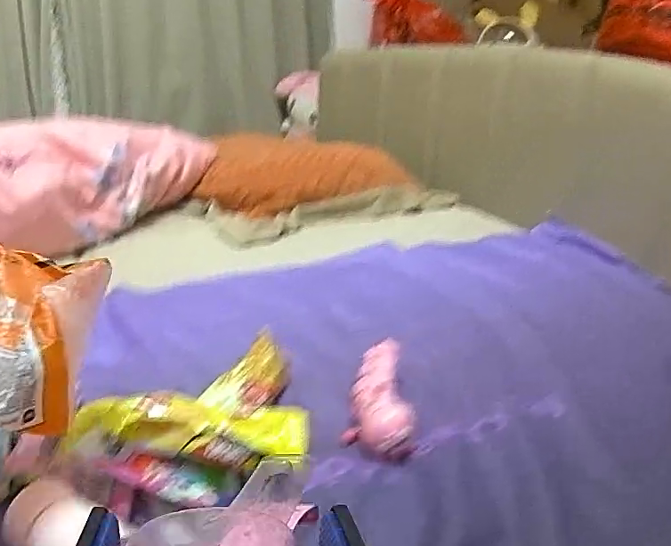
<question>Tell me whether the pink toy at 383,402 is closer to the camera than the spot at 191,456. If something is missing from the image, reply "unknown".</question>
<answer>Nope.</answer>
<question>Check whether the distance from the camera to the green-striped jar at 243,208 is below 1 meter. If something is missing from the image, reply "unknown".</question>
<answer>unknown</answer>
